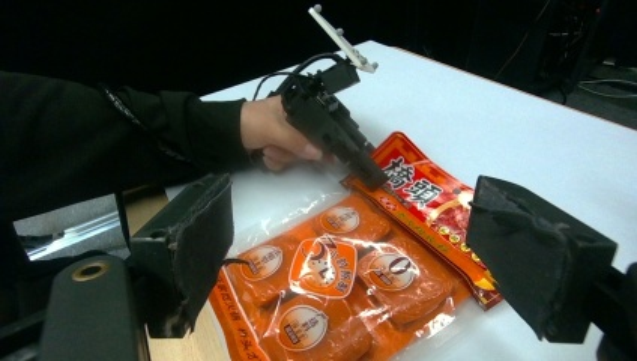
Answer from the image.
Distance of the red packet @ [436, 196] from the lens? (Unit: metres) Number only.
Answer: 0.315
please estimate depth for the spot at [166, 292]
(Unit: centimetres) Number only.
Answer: 6.8
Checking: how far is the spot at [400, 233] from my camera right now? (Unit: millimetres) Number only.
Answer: 284
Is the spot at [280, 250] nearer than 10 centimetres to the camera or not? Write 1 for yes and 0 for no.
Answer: 0
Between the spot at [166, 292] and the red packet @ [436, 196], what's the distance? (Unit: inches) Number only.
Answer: 11.3
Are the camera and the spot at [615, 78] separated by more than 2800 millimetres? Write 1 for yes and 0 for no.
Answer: 0
